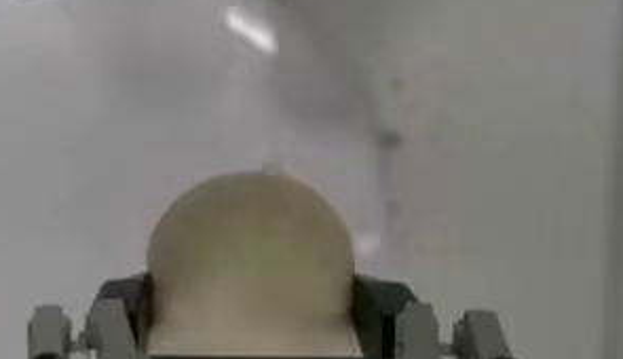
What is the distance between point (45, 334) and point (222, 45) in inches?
9.46

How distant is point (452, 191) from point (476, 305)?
7.1 cm

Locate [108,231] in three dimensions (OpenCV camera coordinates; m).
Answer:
(-0.111, 0.028, 0.369)

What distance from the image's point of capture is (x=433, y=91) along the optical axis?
42.5 cm

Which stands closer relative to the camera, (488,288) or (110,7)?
(110,7)

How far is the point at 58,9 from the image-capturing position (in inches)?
13.65

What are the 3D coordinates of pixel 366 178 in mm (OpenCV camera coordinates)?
(30, -1, 404)

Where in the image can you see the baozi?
(248, 260)

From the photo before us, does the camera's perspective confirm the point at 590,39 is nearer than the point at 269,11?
No

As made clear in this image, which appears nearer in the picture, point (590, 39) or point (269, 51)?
point (269, 51)

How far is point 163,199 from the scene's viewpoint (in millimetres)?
377

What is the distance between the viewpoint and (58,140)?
357mm

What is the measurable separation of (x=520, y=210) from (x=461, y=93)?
8.1 centimetres

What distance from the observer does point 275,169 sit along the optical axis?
38.8 cm

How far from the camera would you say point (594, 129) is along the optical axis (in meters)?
0.46

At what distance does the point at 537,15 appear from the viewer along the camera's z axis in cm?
44.3

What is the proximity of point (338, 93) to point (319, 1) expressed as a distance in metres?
0.06

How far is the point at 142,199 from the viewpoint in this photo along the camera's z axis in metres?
0.37
